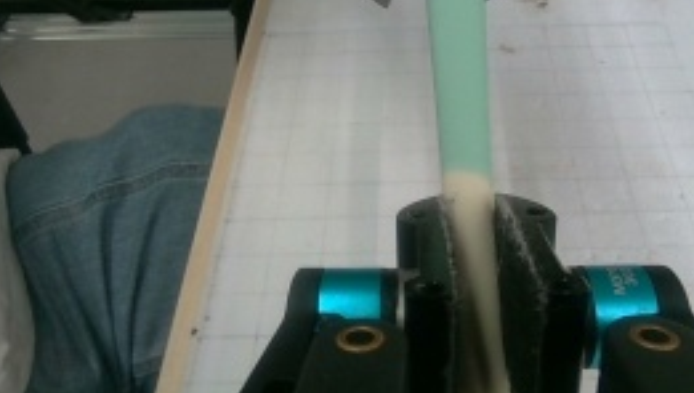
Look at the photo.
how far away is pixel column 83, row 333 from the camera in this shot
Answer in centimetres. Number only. 36.6
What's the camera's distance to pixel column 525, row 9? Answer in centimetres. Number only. 35.1
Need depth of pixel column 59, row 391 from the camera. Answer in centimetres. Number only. 34.6
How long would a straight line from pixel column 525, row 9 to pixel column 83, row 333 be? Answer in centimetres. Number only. 33.4
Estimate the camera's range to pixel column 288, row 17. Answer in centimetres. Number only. 37.1
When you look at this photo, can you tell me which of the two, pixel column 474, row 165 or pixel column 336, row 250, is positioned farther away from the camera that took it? pixel column 336, row 250
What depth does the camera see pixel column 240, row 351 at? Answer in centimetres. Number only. 23.5
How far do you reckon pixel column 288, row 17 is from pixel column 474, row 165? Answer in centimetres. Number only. 28.7
